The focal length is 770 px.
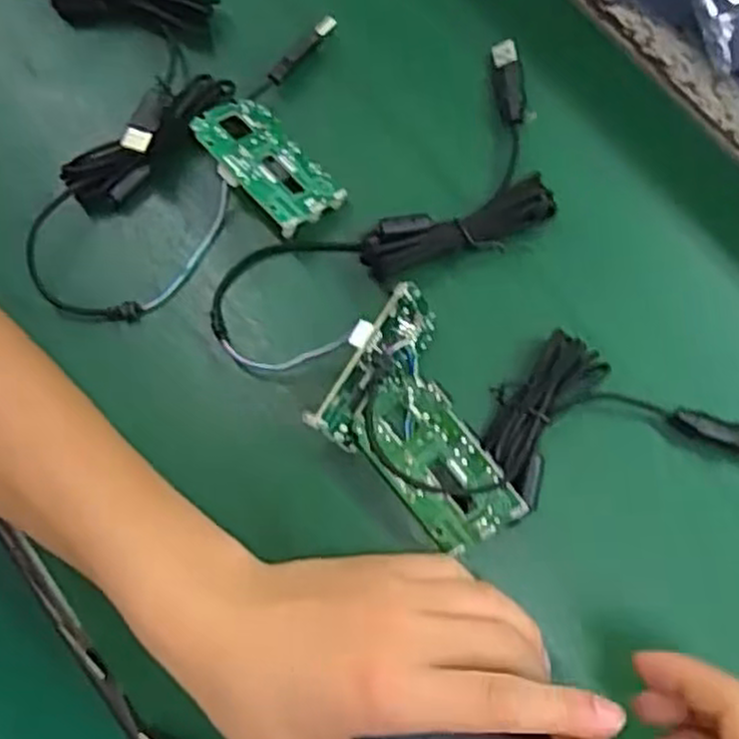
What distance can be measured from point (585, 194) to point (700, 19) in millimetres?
108

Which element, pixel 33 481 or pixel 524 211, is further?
pixel 524 211

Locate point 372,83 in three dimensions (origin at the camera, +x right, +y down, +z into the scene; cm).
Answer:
(0.2, -16.0, 42.4)

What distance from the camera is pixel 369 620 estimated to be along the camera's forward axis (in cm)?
30.7

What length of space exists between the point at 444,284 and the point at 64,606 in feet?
0.79

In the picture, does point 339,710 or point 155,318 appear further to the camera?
point 155,318

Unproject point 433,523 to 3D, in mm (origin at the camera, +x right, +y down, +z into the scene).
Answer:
(29, 70, 352)

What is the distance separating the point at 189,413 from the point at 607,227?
242 millimetres

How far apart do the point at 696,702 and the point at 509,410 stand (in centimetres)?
14.4

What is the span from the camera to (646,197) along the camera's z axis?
1.334 feet

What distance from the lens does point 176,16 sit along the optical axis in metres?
0.43

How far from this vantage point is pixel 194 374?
39.6 centimetres

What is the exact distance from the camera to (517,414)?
14.42 inches

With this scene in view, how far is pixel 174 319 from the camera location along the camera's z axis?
1.297 feet

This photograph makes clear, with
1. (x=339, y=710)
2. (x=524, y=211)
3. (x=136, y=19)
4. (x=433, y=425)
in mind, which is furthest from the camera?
(x=136, y=19)

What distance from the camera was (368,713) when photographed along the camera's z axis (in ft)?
0.97

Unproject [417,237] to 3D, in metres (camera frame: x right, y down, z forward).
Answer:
(0.024, -0.066, 0.386)

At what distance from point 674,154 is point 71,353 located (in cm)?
33.4

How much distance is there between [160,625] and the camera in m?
0.31

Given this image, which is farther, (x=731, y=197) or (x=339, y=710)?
(x=731, y=197)

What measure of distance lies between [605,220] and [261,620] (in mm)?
267

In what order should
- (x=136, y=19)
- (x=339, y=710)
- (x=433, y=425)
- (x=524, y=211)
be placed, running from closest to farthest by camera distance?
1. (x=339, y=710)
2. (x=433, y=425)
3. (x=524, y=211)
4. (x=136, y=19)

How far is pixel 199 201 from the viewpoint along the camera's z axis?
408mm
